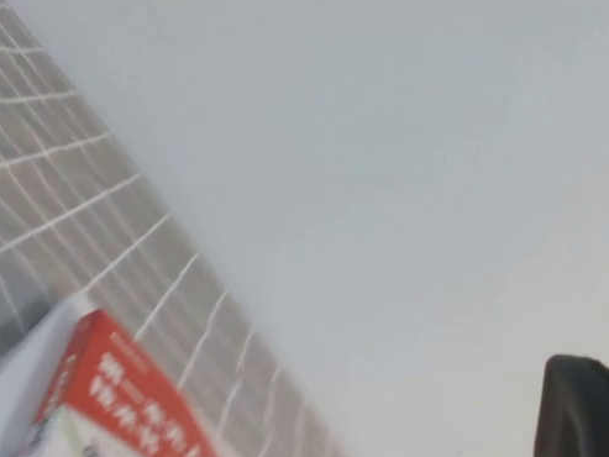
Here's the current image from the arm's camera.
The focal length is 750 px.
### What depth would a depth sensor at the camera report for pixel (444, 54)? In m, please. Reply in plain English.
0.701 m from the camera.

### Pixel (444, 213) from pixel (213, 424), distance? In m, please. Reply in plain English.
That's roughly 0.323 m.

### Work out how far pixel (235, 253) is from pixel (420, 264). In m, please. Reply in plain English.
It comes to 0.195 m.

